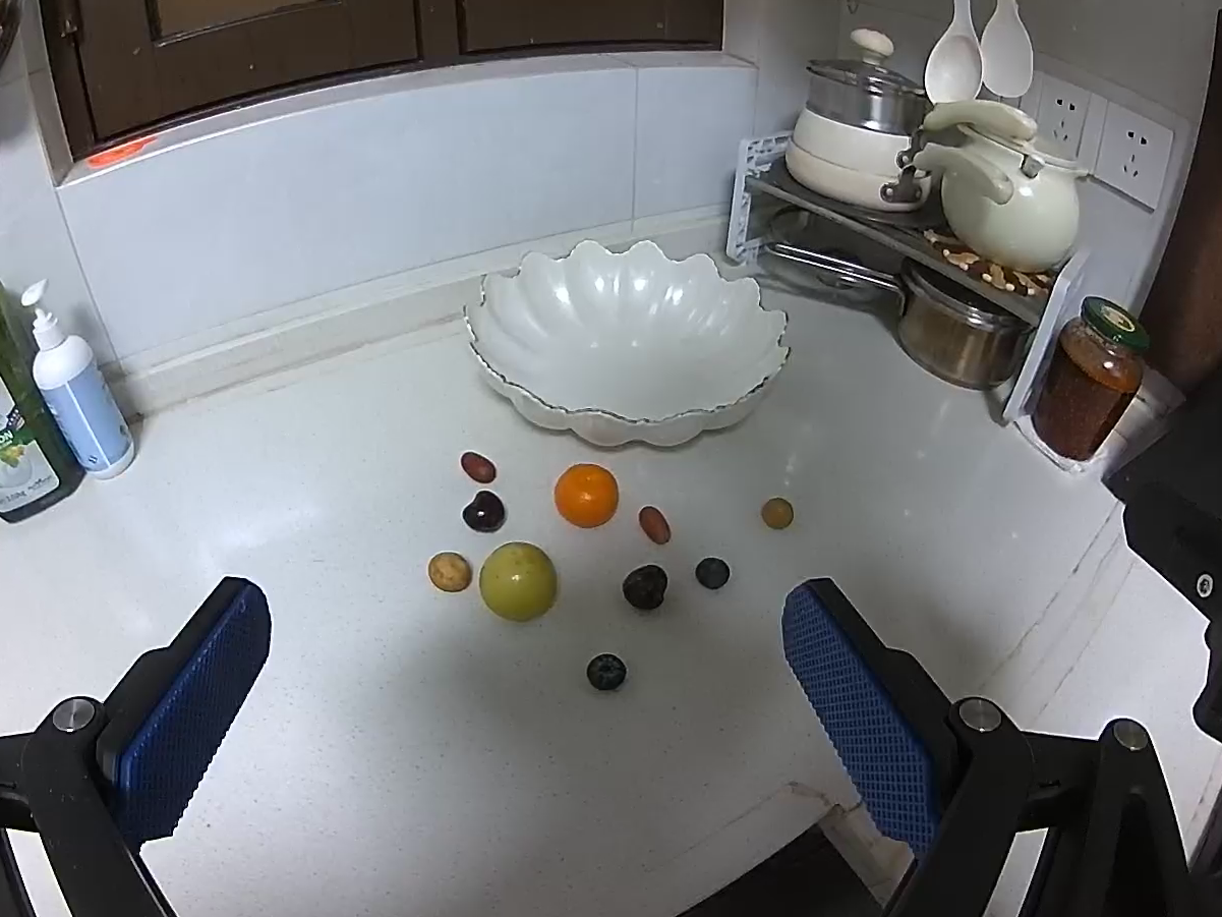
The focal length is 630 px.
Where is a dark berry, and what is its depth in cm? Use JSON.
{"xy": [643, 587], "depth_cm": 37.0}
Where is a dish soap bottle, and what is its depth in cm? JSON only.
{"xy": [66, 371], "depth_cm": 41.3}
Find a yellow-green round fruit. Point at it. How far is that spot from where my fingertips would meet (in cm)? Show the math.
Where the fingertips would meet: at (524, 565), depth ≈ 13.1 cm
Yellow-green round fruit: at (519, 574), depth ≈ 36.0 cm
Ahead = object depth − fingertip depth = 36.0 − 13.1 = 22.9 cm
Right of the fingertips ≈ -0.4 cm
Down from the fingertips ≈ 6.6 cm
Distance = √(ahead² + right² + down²) = √(22.9² + (-0.4)² + 6.6²) = 23.8 cm
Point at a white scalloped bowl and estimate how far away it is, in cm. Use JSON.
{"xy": [637, 344], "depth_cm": 60.0}
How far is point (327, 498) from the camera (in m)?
0.46
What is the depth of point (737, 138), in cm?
71.2
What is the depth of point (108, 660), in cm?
33.9
